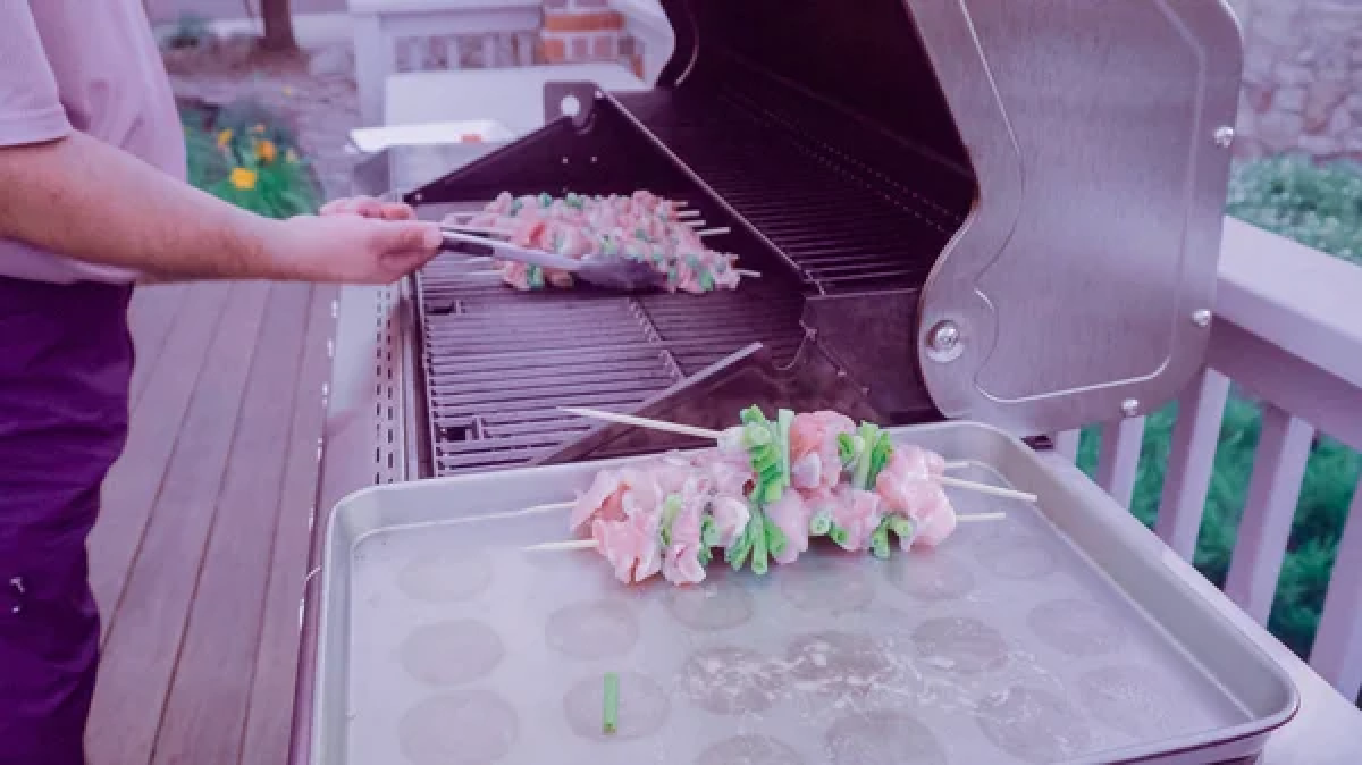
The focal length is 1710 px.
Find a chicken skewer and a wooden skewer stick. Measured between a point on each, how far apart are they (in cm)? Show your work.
Chicken skewer: at (766, 498), depth: about 84.4 cm
Wooden skewer stick: at (593, 545), depth: about 83.8 cm
Difference across the image: about 8.8 cm
Depth difference = 84.4 - 83.8 = 0.6 cm
Total distance = sqrt(difference across the image^2 + depth difference^2) = sqrt(8.8^2 + 0.6^2) = 8.8 cm
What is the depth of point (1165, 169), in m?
0.941
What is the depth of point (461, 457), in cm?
92.2
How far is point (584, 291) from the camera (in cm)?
119.0
